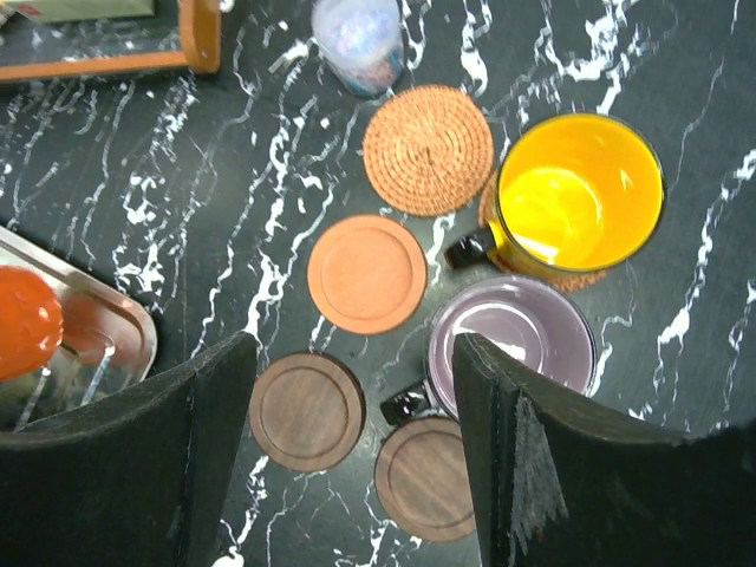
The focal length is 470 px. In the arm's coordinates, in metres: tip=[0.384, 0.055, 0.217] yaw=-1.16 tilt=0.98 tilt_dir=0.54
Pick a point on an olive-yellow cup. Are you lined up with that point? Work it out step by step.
Olive-yellow cup: at (575, 207)
Where the gripper would land, going straight down: (407, 334)
Offset right in the picture ≈ 0.119 m
Offset up in the picture ≈ 0.089 m
Picture right, in the arm's axes = (cos(yaw), sin(yaw)) = (cos(-1.16), sin(-1.16)) = (0.399, -0.917)
Picture up, in the arm's axes = (-sin(yaw), cos(yaw)) = (0.917, 0.399)
Move = offset right × picture right + offset up × picture up = 0.119 × (0.399, -0.917) + 0.089 × (0.917, 0.399) = (0.129, -0.074) m
Goal = tip + move = (0.384, 0.055) + (0.129, -0.074) = (0.513, -0.019) m
Distance to move = √(0.129² + (-0.074)²) = 0.149 m
Lined up (within 0.02 m)? 0.149 ≥ 0.02, so no
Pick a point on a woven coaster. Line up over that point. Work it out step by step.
Woven coaster: at (429, 141)
Where the gripper would land, going straight down: (407, 334)
Offset right in the picture ≈ 0.018 m
Offset up in the picture ≈ 0.144 m
Picture right, in the arm's axes = (cos(yaw), sin(yaw)) = (cos(-1.16), sin(-1.16)) = (0.399, -0.917)
Picture up, in the arm's axes = (-sin(yaw), cos(yaw)) = (0.917, 0.399)
Move = offset right × picture right + offset up × picture up = 0.018 × (0.399, -0.917) + 0.144 × (0.917, 0.399) = (0.139, 0.041) m
Goal = tip + move = (0.384, 0.055) + (0.139, 0.041) = (0.523, 0.096) m
Distance to move = √(0.139² + 0.041²) = 0.145 m
Lined up before moving (within 0.02 m)? 0.145 ≥ 0.02, so no
